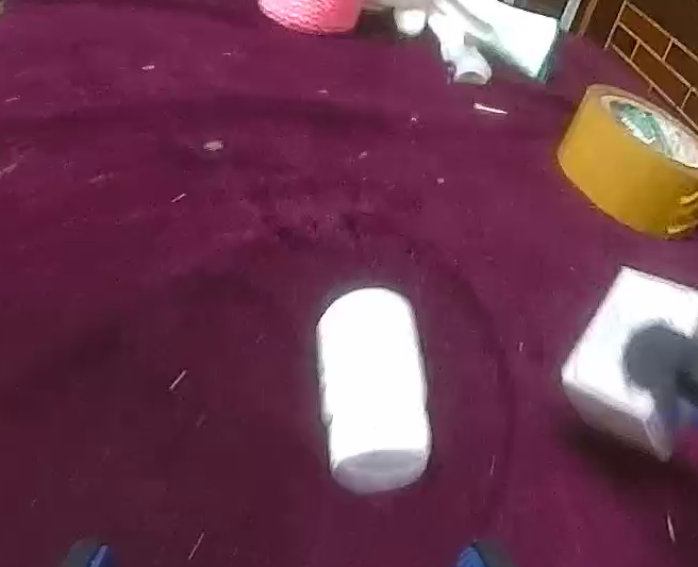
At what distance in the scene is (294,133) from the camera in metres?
0.358

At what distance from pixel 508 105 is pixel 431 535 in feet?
1.140

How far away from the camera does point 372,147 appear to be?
36.7 centimetres

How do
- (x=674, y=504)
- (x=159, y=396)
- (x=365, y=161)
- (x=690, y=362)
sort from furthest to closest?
(x=365, y=161)
(x=674, y=504)
(x=159, y=396)
(x=690, y=362)

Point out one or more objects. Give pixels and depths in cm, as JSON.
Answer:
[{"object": "white bottle", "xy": [374, 388], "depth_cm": 20.1}, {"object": "small white box", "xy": [603, 352], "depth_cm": 19.9}, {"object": "yellow tape roll", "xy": [640, 168], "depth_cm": 37.2}]

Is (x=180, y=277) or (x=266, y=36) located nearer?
(x=180, y=277)

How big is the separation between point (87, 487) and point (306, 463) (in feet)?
0.235

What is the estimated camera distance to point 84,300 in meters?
0.235

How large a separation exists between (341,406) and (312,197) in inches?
5.63

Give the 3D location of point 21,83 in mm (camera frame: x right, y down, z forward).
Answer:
(-189, -125, 342)

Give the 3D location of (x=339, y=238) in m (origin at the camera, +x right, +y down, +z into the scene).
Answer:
(-0.004, -0.020, 0.299)

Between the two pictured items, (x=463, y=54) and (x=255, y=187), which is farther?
(x=463, y=54)

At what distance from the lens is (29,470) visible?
0.179m

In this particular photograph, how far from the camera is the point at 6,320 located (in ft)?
0.717

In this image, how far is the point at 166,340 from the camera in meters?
0.231

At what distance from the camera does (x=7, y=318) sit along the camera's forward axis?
0.721 ft

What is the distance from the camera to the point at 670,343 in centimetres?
18.0

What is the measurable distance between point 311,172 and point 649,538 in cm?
23.3
